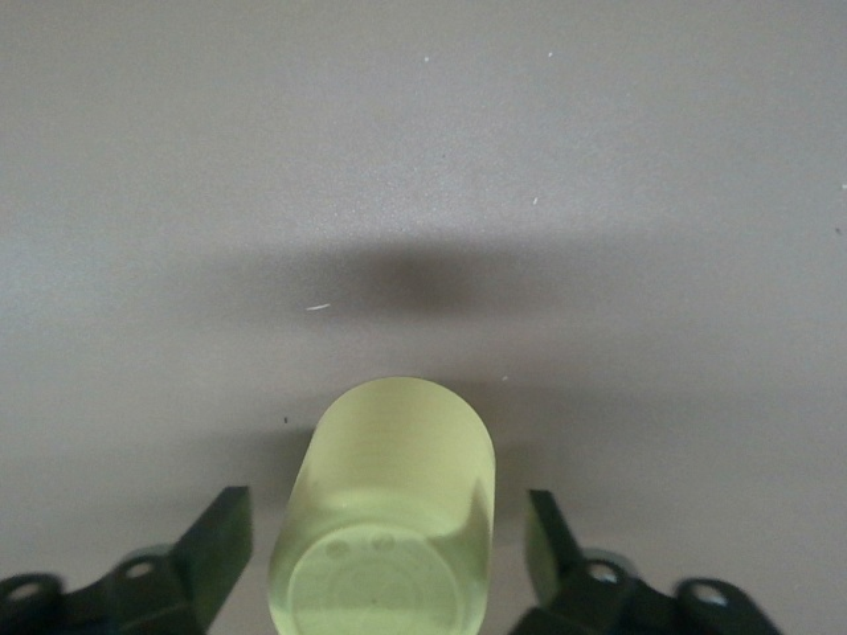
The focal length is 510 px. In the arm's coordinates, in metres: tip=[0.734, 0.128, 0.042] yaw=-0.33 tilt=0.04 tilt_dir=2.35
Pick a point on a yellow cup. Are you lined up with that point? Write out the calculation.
Yellow cup: at (387, 508)
Going straight down, the gripper lands at: (393, 505)
Error right in the image ≈ 0.002 m
Error up in the image ≈ 0.018 m
Image right, in the arm's axes = (cos(yaw), sin(yaw)) = (cos(-0.33), sin(-0.33)) = (0.946, -0.324)
Image up, in the arm's axes = (-sin(yaw), cos(yaw)) = (0.324, 0.946)
Move = error right × image right + error up × image up = 0.002 × (0.946, -0.324) + 0.018 × (0.324, 0.946) = (0.008, 0.016) m
Goal = tip + move = (0.734, 0.128) + (0.008, 0.016) = (0.742, 0.144) m
Length of the move = √(0.008² + 0.016²) = 0.018 m
Lined up (within 0.02 m)? 0.018 < 0.02, so yes
